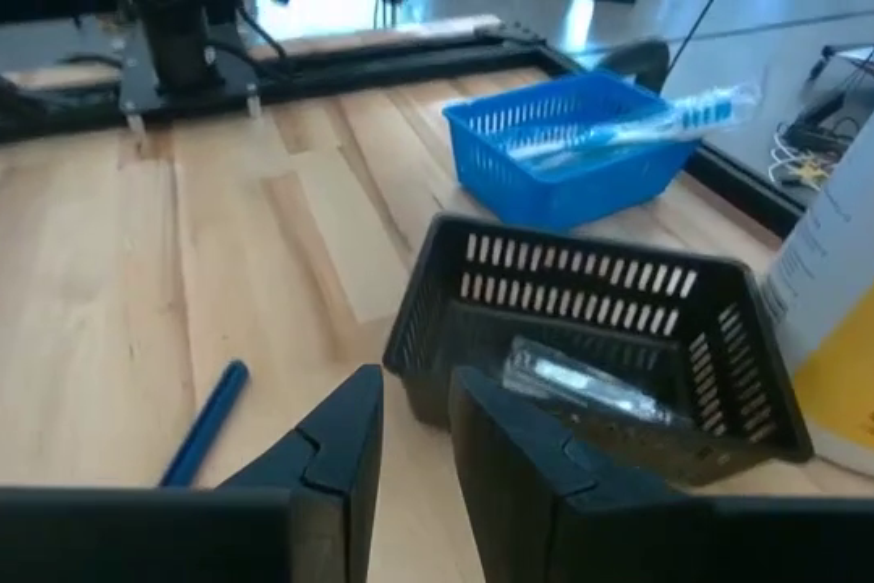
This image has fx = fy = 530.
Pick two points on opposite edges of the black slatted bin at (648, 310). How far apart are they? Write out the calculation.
True size ≈ 15.5 cm
Edge pixels: (396, 322), (789, 384)
Size in the image = √((789 − 396)² + (384 − 322)²) = 398 px
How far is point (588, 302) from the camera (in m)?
0.285
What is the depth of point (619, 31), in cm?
310.9
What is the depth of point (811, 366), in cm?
22.2
